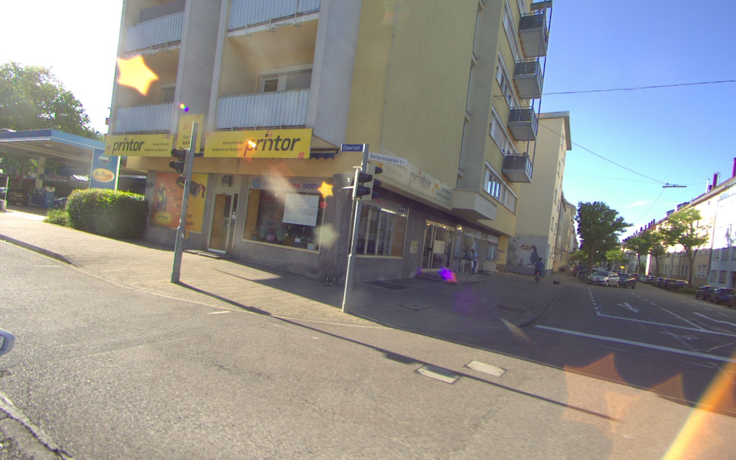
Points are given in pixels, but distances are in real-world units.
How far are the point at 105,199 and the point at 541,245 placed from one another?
35.3m

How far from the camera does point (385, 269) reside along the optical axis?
46.6 ft

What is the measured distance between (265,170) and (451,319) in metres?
7.53

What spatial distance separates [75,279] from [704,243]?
198 ft

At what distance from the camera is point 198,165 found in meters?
14.1

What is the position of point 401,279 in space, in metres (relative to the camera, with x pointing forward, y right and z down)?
(15.50, 1.29, 1.54)

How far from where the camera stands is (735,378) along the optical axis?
264 inches

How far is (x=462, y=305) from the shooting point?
37.0 ft

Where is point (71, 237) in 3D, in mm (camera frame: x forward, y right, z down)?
(13645, -10770, -89)

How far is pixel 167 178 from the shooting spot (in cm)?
1541

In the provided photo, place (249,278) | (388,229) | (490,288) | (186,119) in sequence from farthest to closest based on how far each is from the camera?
1. (490,288)
2. (388,229)
3. (186,119)
4. (249,278)

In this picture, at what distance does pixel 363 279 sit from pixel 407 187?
3.28 meters

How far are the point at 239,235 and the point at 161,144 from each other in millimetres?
3919

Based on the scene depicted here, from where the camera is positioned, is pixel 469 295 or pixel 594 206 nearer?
pixel 469 295

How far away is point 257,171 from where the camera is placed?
41.6 ft

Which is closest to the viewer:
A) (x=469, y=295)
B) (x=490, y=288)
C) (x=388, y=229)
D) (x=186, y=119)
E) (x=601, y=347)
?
(x=601, y=347)

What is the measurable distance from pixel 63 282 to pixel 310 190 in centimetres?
650

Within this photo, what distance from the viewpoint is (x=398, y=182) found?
38.7 feet

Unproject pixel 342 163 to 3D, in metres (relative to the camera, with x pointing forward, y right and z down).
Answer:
(11.00, -0.80, -2.14)

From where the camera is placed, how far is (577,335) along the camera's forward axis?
9.40 meters

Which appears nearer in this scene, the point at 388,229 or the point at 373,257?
the point at 373,257

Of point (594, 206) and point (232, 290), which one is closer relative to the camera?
point (232, 290)

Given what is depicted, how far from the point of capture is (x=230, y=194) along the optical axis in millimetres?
13526
